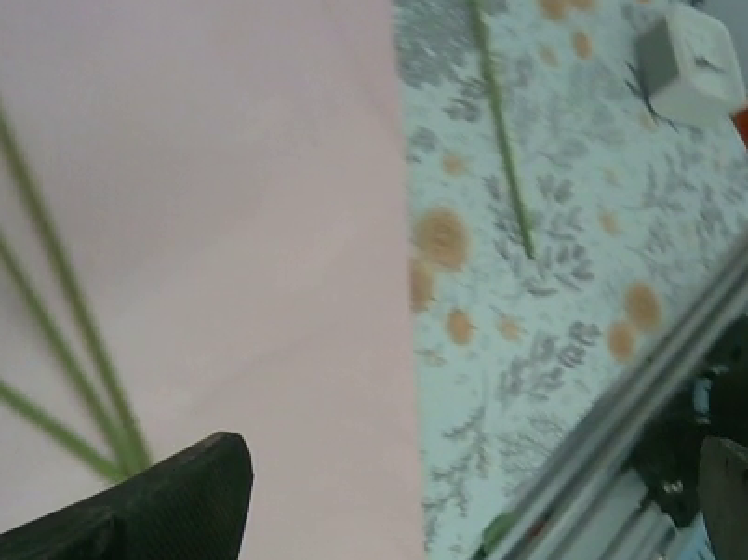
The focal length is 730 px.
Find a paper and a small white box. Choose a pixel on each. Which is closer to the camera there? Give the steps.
Paper: pixel (194, 64), depth: about 36.6 cm
Small white box: pixel (689, 73), depth: about 57.8 cm
Depths: 36.6 < 57.8
Answer: paper
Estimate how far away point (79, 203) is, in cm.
31.9
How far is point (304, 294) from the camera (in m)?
0.377
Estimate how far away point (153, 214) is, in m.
0.338
